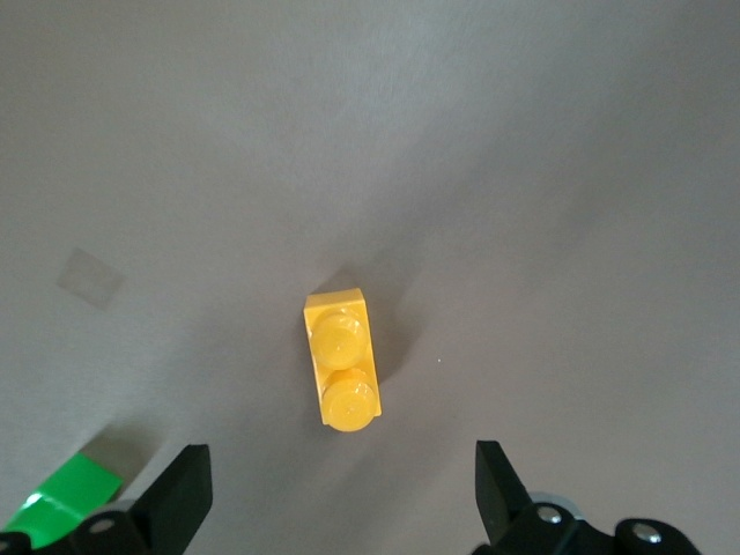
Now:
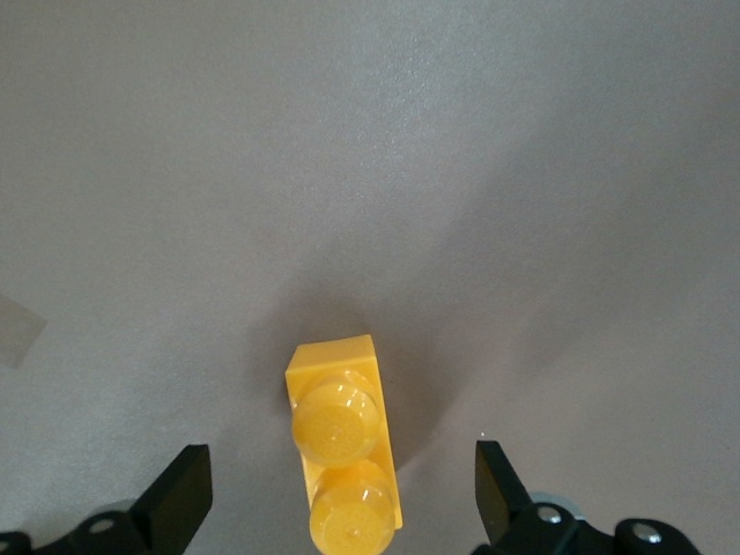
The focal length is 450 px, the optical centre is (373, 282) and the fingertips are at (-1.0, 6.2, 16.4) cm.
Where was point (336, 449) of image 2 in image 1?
[339, 356]
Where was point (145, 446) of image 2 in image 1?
[196, 367]
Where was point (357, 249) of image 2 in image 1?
[351, 226]
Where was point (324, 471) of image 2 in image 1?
[329, 374]
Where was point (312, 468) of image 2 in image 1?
[321, 372]
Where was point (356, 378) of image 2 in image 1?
[351, 313]
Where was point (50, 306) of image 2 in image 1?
[127, 266]
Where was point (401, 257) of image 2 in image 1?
[383, 232]
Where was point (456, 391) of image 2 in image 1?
[421, 329]
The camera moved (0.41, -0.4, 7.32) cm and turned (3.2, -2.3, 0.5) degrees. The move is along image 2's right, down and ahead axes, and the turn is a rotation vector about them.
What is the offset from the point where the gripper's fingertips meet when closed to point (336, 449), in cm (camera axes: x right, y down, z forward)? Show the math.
Match in image 1: (339, 356)
Lens distortion: small
Corrected for the turn = (339, 356) rotated by (-3.2, 2.3, -0.5) degrees = (358, 382)
Parallax in y = 382 - 449 = -67 px
Pixels from centre = 382 - 282 = 100 px
Depth = (focal length · move down - pixels from centre · move ahead) / parallax = (450 · (-0.4) - 100 · 7.32) / (-67) = (-180 - 732) / (-67) = -912 / (-67) = 13.6 cm
Right of the camera = (x - centre x) · depth / focal length = (336 - 373) · 13.6 / 450 = -1.1 cm
Down from the camera = (y - centre y) · depth / focal length = (449 - 282) · 13.6 / 450 = 5.0 cm
From the fingertips = (right, down, depth) - fingertips = (-1.1, 5.0, 13.6) - (-1.0, 6.2, 16.4) = (-0.1, -1.2, -2.8) cm
If I closed now, would that point be between the fingertips? maybe
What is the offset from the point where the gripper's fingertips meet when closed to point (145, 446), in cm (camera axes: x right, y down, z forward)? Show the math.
Match in image 1: (196, 367)
Lens distortion: small
Corrected for the turn = (196, 367) rotated by (-3.2, 2.3, -0.5) degrees = (215, 393)
Parallax in x = 215 - 145 = 70 px
Pixels from centre = 215 - 373 = -158 px
Depth = (focal length · move right - pixels from centre · move ahead) / parallax = (450 · 0.41 - (-158) · 7.32) / 70 = (184.5 - (-1156.56)) / 70 = 1341.06 / 70 = 19.2 cm
Right of the camera ≈ -9.9 cm
Down from the camera ≈ 7.1 cm
From the fingertips = (right, down, depth) - fingertips = (-9.9, 7.1, 19.2) - (-1.0, 6.2, 16.4) = (-8.9, 0.9, 2.8) cm
If I closed now, would that point be between the fingertips? no
